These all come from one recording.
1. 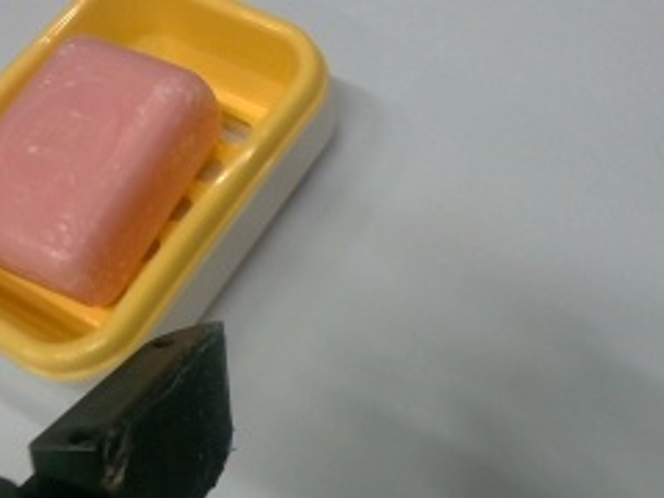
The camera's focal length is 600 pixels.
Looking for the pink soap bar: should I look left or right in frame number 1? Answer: left
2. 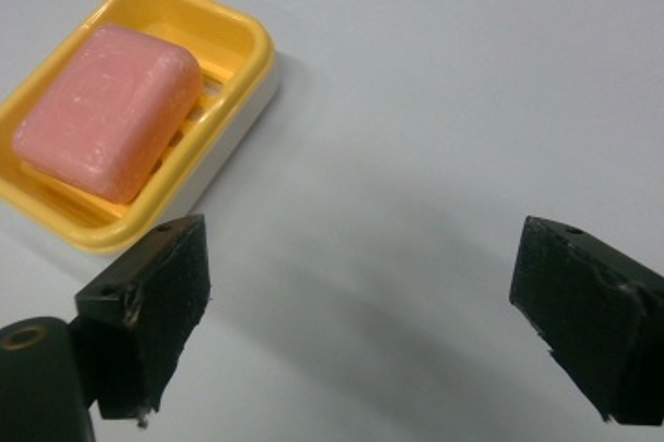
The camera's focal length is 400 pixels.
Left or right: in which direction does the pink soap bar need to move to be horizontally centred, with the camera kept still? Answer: right
